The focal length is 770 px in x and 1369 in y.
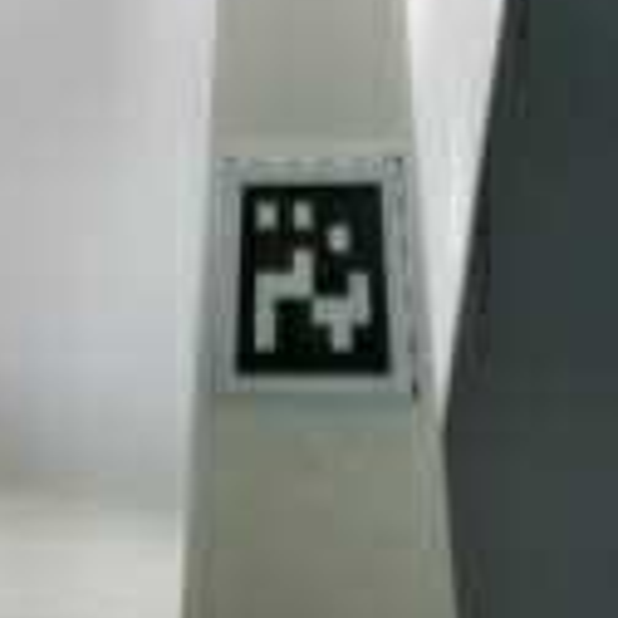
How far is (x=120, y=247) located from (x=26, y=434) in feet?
0.161

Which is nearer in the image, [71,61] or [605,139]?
[71,61]

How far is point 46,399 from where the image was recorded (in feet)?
0.835

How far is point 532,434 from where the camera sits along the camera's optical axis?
289 millimetres

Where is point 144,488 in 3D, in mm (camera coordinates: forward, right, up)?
(265, -57, -35)

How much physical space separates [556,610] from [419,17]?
15.5cm

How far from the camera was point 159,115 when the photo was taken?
0.242 m

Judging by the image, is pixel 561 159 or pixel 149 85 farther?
pixel 561 159

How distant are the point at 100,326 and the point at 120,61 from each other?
0.050 meters

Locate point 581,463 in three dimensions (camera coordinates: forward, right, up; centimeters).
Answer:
(29.4, 10.1, -3.3)

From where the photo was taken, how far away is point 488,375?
0.921 ft

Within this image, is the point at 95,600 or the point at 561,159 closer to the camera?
the point at 95,600

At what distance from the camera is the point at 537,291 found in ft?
0.908

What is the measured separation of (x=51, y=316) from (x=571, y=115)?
6.91 inches

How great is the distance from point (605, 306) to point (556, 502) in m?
0.045

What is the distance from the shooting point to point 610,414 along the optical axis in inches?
11.49

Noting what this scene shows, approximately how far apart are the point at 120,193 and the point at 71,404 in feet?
0.147

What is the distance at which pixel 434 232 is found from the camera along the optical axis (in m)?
0.238

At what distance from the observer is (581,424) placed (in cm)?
29.1

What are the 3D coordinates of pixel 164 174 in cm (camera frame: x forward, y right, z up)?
(24.6, -4.6, 2.4)

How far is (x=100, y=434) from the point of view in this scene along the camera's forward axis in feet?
0.851
